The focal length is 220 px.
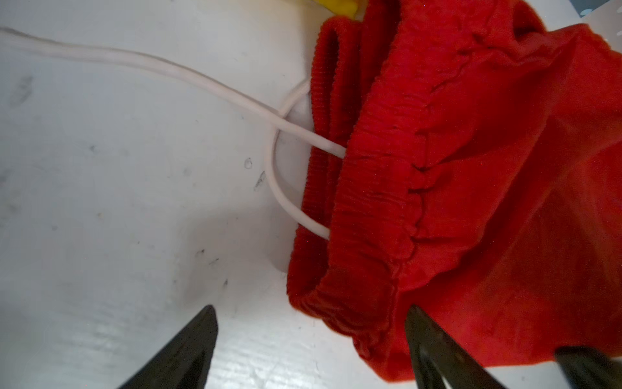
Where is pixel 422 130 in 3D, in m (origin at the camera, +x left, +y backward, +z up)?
(-0.058, -0.112, 0.029)

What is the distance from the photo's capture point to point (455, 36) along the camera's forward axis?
0.325ft

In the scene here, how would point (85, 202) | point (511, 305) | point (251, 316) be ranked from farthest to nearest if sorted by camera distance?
1. point (511, 305)
2. point (251, 316)
3. point (85, 202)

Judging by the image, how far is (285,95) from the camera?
12.6 centimetres

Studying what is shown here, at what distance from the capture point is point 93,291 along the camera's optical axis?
9.1 centimetres

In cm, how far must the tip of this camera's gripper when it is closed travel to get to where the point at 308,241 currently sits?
3.3

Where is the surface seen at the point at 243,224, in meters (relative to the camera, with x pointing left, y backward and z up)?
(0.035, -0.115, -0.017)

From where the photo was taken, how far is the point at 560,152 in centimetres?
14.4

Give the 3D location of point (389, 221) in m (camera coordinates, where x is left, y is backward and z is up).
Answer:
(-0.036, -0.099, -0.013)

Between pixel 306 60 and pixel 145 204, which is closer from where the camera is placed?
pixel 145 204

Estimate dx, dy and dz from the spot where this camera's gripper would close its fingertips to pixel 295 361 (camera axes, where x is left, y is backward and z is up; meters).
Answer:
(0.007, -0.028, -0.038)

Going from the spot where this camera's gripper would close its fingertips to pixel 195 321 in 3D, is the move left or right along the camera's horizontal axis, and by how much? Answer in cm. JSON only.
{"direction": "left", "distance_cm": 4.2}

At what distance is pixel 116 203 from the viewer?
0.095 metres

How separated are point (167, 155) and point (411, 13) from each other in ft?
0.408

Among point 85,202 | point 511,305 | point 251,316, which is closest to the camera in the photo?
point 85,202

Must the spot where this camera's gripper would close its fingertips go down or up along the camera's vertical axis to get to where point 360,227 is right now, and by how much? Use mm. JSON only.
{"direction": "up", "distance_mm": 35}

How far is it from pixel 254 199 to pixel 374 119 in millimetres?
71

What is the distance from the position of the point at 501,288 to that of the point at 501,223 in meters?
0.041

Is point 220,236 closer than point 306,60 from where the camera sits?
Yes

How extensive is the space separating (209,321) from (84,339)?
5.3 centimetres

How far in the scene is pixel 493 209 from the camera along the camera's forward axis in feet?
0.388

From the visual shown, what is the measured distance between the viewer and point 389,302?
9.6cm

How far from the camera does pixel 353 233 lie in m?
0.097

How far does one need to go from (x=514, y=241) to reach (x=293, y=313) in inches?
5.40

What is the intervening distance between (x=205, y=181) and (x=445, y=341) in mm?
115

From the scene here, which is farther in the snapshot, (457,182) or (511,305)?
(511,305)

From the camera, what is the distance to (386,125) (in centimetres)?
10.2
